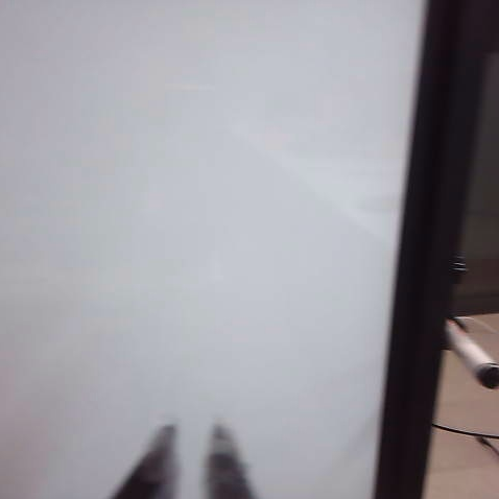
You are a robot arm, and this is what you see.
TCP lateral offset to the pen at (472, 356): 162mm to the right
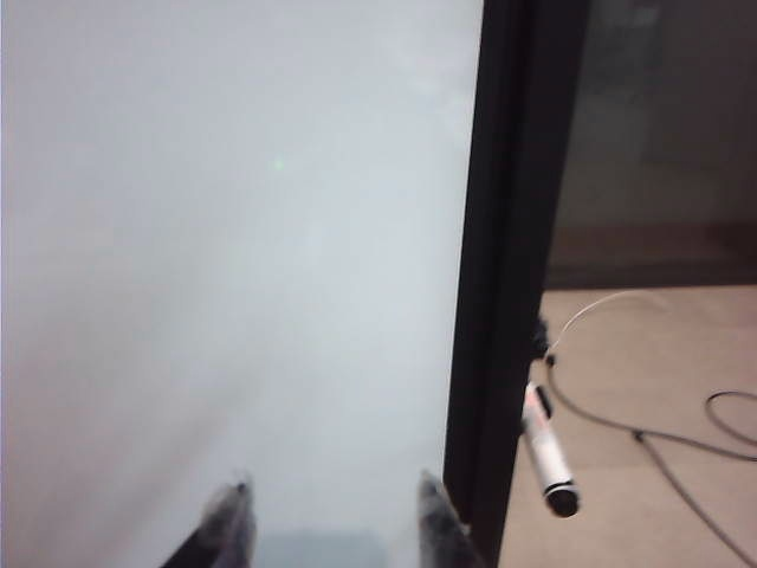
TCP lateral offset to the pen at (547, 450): 89mm to the right
